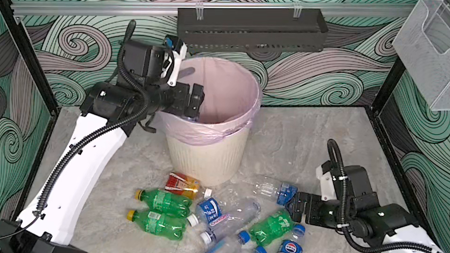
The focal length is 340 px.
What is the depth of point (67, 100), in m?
1.255
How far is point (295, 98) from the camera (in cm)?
124.7
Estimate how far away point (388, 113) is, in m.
1.206
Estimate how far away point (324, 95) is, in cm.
125.2
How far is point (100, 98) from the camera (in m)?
0.507
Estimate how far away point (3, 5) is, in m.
0.940
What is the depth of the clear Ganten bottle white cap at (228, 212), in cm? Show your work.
Endpoints: (195, 212), (260, 212)
Actual span ≈ 17.9 cm
Apparent span = 260 - 195 = 65 px
Distance = focal length · actual span / apparent span = 340 · 17.9 / 65 = 93.6 cm
